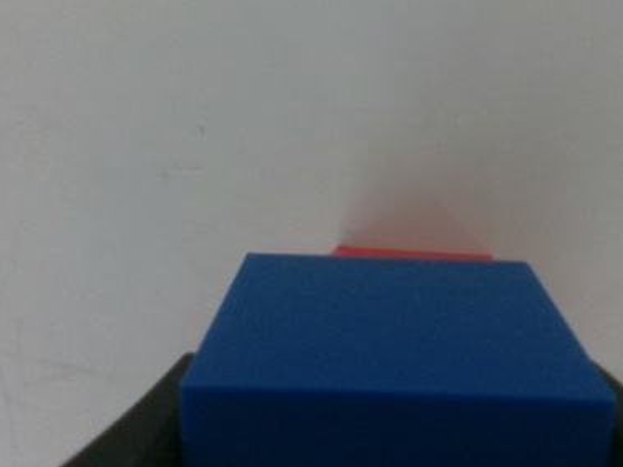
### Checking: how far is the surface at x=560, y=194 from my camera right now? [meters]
0.226

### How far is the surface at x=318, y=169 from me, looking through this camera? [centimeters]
23.2

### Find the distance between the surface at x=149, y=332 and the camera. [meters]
0.242

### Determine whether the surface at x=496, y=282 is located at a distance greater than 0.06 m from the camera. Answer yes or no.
yes

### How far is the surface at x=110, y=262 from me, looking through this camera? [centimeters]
24.2

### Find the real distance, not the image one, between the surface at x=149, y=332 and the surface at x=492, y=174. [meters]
0.119

